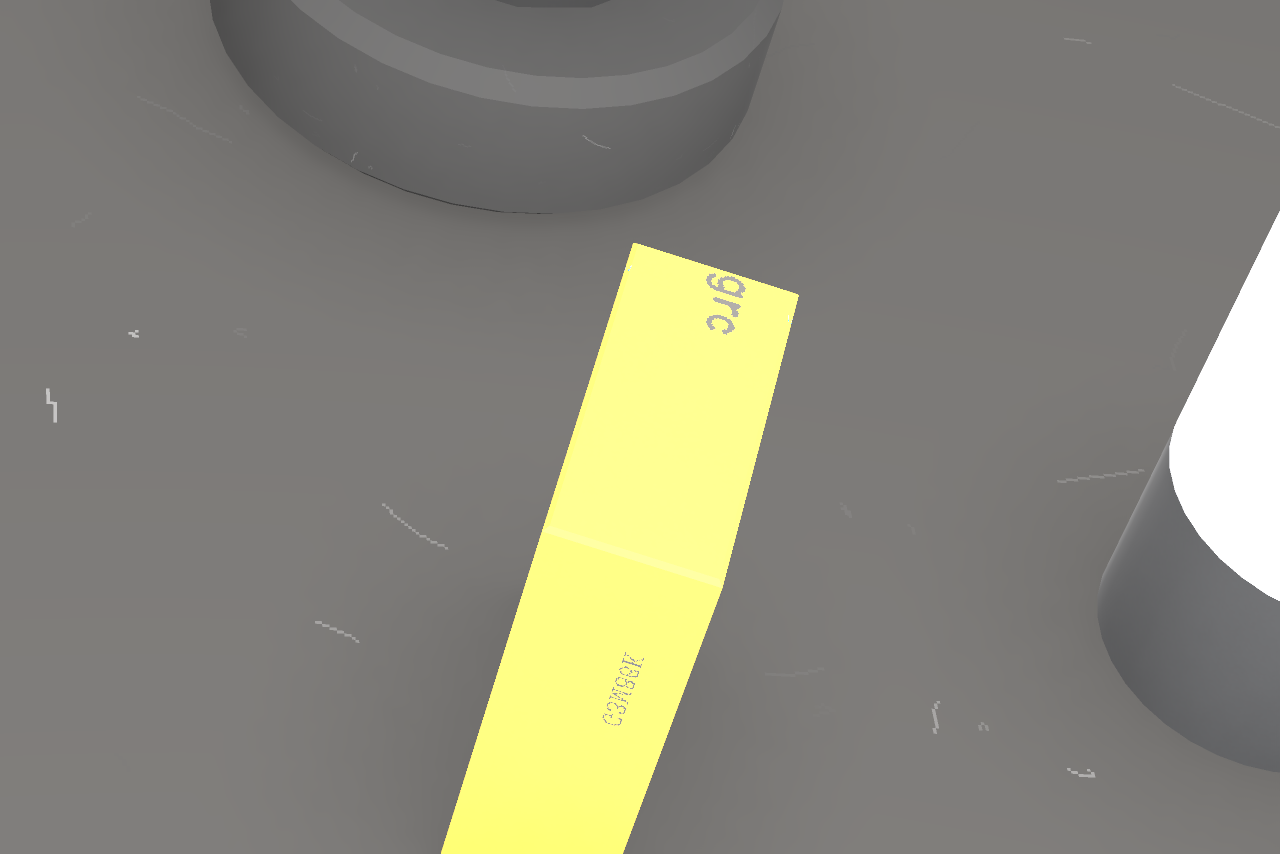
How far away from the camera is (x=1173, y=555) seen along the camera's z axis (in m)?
0.617

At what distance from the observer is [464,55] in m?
0.659

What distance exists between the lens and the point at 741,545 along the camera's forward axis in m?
0.639

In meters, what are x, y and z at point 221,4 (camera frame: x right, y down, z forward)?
(-0.081, -0.081, 0.691)

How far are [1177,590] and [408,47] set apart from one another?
171mm

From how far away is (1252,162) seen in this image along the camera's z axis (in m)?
0.747

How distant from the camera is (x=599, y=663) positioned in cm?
53.2

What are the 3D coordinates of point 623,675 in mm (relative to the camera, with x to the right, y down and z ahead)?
(-2, 37, 533)

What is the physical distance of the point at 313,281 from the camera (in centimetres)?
66.0

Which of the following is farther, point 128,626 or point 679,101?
point 679,101

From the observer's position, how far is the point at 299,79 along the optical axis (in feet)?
2.207

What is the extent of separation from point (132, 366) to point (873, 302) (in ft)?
0.480

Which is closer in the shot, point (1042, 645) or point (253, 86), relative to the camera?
point (1042, 645)

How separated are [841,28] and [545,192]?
0.099 meters

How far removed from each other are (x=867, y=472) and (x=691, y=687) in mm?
67

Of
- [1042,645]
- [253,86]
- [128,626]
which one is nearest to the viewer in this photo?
[128,626]

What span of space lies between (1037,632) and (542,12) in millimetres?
148

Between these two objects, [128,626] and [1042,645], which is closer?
[128,626]

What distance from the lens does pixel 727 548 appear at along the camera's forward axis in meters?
0.521

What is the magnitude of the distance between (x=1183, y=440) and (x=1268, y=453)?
0.027 metres

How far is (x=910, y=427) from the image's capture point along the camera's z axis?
2.196 ft

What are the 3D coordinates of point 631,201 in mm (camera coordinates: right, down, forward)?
(-2, -43, 688)

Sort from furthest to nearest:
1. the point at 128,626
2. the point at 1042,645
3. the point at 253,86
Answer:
the point at 253,86
the point at 1042,645
the point at 128,626
